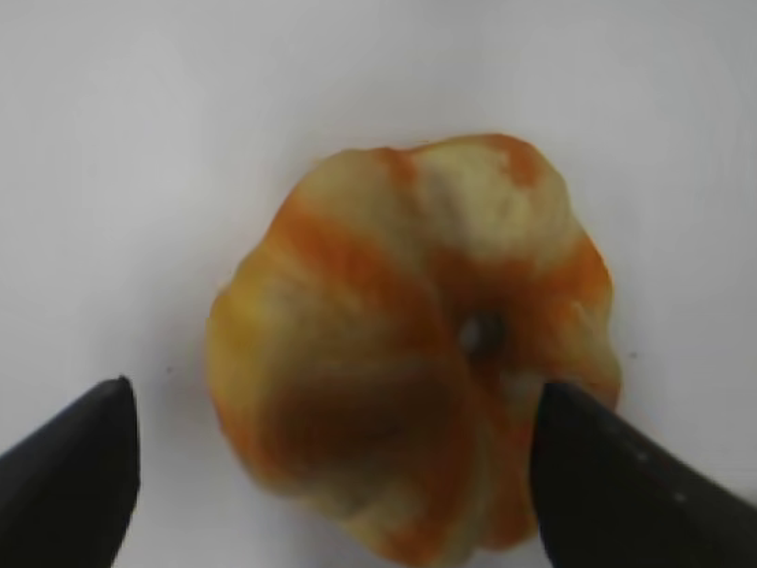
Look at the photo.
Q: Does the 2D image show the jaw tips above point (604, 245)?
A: No.
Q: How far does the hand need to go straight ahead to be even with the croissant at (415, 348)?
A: The remaining forward travel before the fingers are even with the croissant at (415, 348) is 1.9 centimeters.
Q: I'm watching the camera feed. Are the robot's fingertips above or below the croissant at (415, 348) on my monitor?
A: The robot's fingertips appear below the croissant at (415, 348) in the image.
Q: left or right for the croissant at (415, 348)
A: In the photo, the croissant at (415, 348) is found to the right of the gripper.
